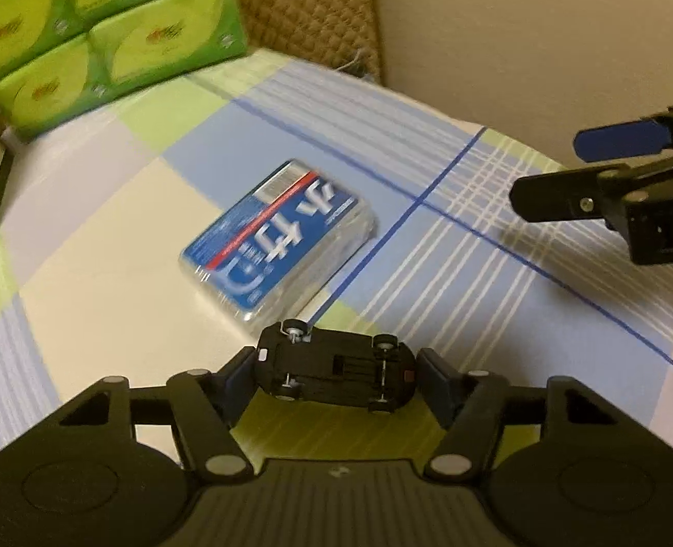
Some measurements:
**Question:** The surface at [490, 31] or the blue label at [275, 239], farther from camera?
**Answer:** The surface at [490, 31] is the farther one.

**Question:** Estimate the distance between the camera and the checked tablecloth at [451, 253].
**Answer:** About 19.3 cm from the camera.

**Question:** how much farther is the surface at [214, 350] compared to the small black toy car at [342, 378]
**Answer:** 3.6 cm.

